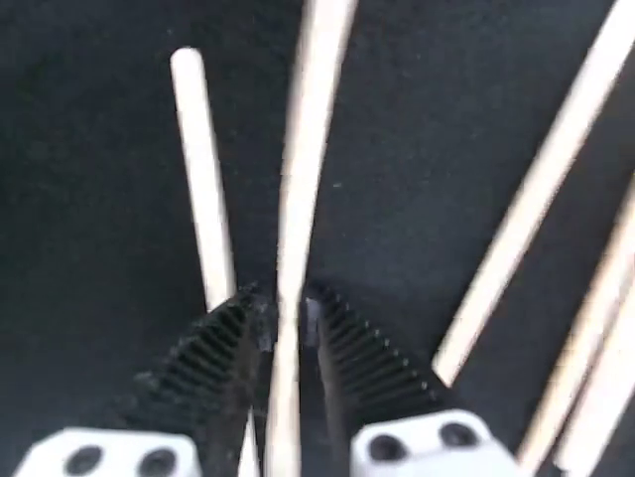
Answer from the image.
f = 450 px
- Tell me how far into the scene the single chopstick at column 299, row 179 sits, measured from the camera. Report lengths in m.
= 0.110
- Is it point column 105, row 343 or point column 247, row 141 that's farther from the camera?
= point column 105, row 343
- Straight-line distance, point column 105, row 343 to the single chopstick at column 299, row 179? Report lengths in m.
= 0.074
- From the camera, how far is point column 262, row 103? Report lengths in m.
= 0.103
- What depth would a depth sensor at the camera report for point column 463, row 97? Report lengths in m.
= 0.102
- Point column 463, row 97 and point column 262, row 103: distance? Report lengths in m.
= 0.046
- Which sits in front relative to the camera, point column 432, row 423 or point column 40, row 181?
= point column 432, row 423
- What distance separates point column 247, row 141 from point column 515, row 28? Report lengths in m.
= 0.063
